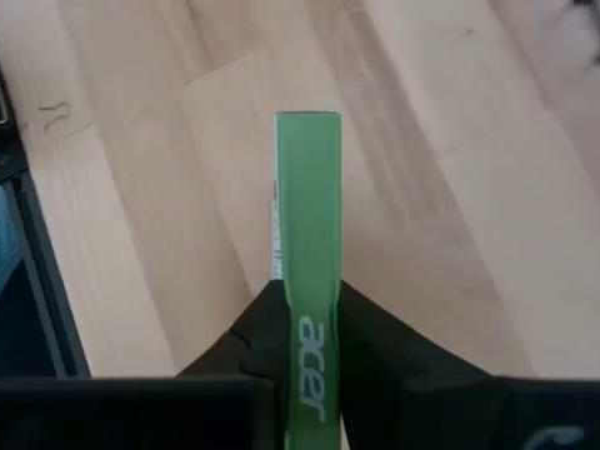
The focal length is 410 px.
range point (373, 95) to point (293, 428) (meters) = 0.141
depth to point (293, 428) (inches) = 3.3
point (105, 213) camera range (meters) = 0.195
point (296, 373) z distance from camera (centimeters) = 8.5
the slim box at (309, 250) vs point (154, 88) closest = slim box at (309, 250)
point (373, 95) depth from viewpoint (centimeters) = 17.8
